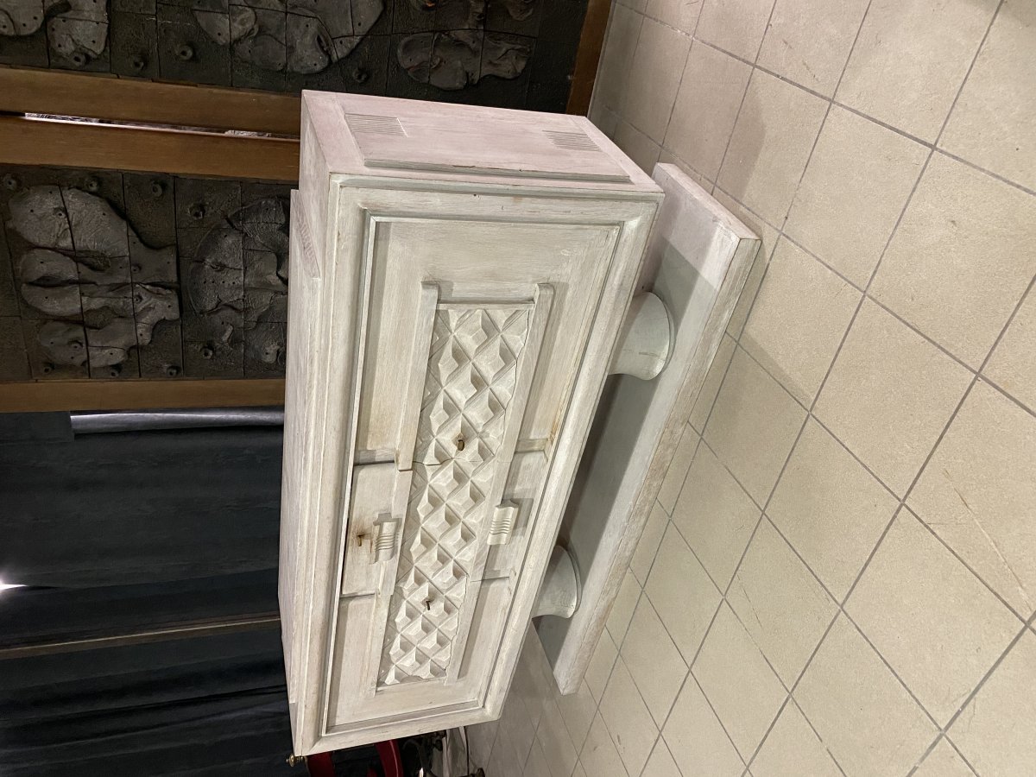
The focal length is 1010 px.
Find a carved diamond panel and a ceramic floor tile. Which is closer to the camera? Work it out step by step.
Carved diamond panel: pixel (451, 483), depth ≈ 220.7 cm
Ceramic floor tile: pixel (931, 617), depth ≈ 173.3 cm
Compare the depths: 173.3 < 220.7
Answer: ceramic floor tile
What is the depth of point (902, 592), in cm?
178.2
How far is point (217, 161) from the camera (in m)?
2.75
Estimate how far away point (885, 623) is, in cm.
181.5
